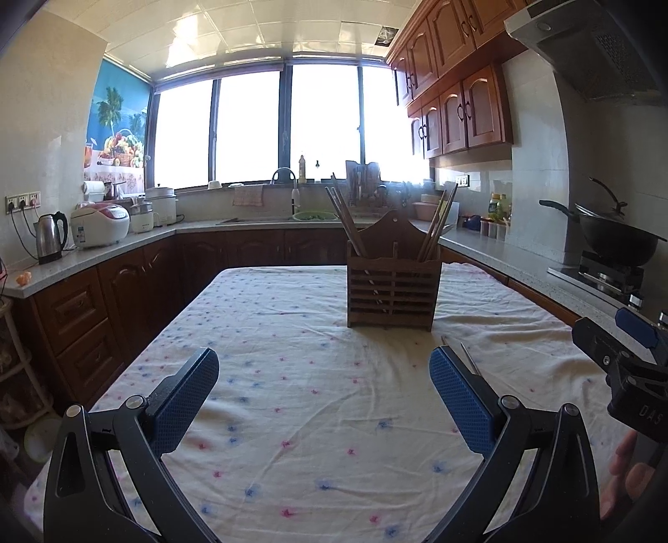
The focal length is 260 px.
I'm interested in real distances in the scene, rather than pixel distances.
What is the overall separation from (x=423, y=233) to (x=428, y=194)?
1.801 m

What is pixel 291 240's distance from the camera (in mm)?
1480

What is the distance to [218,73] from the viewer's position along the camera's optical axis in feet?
5.588

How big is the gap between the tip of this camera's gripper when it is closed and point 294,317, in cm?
31.8

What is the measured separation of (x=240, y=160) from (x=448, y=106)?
170.0cm

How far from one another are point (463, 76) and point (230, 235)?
162.8 cm

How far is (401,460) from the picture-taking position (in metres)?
0.169

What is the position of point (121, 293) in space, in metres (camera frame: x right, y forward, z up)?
(-0.911, 0.914, -0.086)

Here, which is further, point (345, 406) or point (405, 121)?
point (405, 121)

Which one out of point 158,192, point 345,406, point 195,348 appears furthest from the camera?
point 158,192

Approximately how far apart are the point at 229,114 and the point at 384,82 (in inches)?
56.91

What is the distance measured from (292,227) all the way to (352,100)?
4.628ft

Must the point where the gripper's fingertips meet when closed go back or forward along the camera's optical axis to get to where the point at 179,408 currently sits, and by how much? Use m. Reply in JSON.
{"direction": "back", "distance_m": 0.061}

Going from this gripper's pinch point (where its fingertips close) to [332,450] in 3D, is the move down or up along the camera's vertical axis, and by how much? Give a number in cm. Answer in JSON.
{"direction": "down", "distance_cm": 11.8}

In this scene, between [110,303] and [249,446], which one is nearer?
[249,446]

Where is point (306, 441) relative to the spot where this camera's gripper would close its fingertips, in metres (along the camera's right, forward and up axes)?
(-0.013, 0.065, -0.115)

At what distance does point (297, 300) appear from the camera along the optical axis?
1.695 ft

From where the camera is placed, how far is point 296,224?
1454 millimetres

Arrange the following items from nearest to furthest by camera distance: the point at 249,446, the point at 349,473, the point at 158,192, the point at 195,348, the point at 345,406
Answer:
the point at 349,473
the point at 249,446
the point at 345,406
the point at 195,348
the point at 158,192

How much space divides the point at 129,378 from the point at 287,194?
71.81 inches

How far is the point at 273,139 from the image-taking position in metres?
1.982

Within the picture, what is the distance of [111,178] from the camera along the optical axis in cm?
140.0

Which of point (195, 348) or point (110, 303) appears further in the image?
point (110, 303)

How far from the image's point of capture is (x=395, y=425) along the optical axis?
21.2 centimetres

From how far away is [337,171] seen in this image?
205.1 cm

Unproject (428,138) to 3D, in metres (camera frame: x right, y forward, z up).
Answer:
(0.768, 1.543, 0.968)

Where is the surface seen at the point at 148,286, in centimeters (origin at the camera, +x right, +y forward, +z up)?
(-91.8, 114.8, -6.4)
